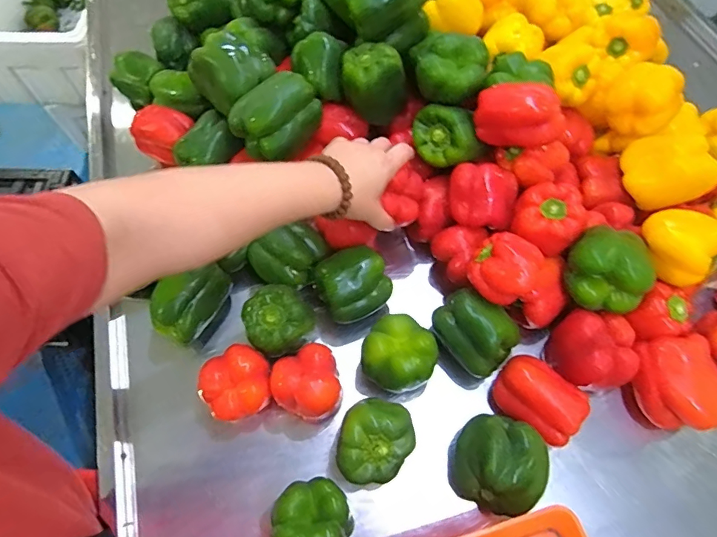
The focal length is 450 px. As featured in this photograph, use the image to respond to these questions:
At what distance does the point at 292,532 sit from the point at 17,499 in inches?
9.64

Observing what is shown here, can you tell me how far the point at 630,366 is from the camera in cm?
48.5

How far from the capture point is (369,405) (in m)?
0.467

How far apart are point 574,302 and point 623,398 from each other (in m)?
0.153

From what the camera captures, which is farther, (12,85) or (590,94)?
(12,85)

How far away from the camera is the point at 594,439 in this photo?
533 millimetres

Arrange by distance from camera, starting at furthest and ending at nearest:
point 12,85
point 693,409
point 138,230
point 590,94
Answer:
point 12,85
point 590,94
point 693,409
point 138,230

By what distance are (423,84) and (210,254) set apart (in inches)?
13.03

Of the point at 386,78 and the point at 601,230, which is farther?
the point at 386,78

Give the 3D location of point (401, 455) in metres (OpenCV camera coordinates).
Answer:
(0.043, 0.188, 0.452)

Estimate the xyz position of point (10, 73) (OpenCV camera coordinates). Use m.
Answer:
(-1.079, -0.606, 1.398)

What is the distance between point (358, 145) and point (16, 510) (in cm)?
41.9

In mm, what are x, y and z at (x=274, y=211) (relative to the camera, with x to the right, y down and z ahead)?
(-78, -53, 419)

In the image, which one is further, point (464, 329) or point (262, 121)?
point (262, 121)

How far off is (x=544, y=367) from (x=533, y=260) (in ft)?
0.424

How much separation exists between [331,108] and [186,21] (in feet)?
0.982

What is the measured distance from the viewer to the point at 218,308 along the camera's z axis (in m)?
0.576

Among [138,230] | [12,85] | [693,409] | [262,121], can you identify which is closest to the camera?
[138,230]

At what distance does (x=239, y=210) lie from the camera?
395 mm

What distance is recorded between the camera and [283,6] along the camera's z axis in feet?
2.143

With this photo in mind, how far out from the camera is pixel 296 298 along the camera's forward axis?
0.515 metres

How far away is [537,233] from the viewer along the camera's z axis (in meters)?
0.510

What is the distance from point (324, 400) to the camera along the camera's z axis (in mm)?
464
